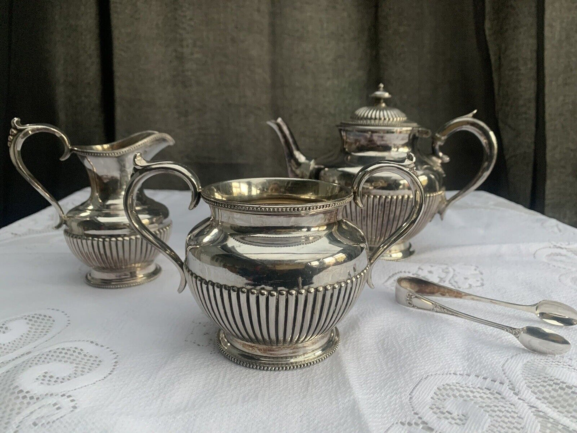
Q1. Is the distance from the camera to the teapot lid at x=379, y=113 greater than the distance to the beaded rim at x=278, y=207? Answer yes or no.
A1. yes

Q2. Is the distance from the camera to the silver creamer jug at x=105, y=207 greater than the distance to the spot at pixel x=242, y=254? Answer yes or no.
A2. yes

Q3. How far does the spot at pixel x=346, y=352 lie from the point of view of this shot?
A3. It's 44.5 centimetres away.

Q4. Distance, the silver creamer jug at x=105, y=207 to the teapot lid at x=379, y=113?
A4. I get 24.2 centimetres.

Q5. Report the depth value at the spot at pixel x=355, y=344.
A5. It's 45.4 centimetres away.

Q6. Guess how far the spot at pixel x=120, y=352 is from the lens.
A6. 44.0 centimetres.

